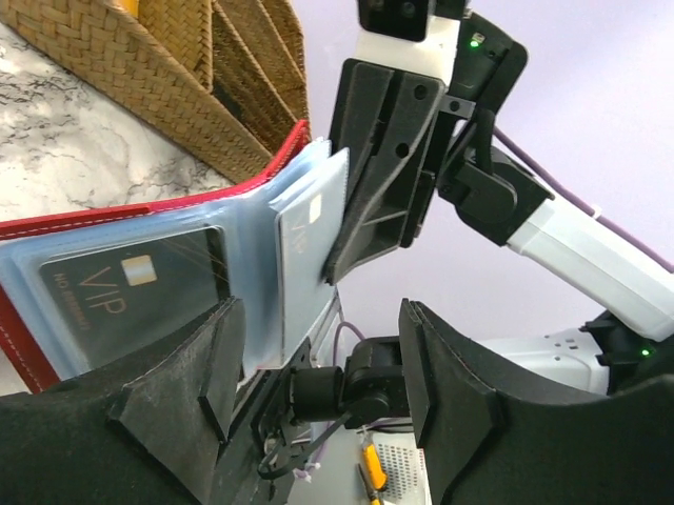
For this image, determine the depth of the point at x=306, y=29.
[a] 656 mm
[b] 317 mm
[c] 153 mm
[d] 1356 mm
a
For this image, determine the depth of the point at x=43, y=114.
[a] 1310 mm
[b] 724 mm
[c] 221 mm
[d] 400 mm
c
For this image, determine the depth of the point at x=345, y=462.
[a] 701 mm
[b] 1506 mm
a
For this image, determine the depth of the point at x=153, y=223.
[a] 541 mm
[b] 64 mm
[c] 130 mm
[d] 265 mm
c
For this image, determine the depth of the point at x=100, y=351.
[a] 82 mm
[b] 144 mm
b
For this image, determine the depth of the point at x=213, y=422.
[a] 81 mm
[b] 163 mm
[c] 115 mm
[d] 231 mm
c
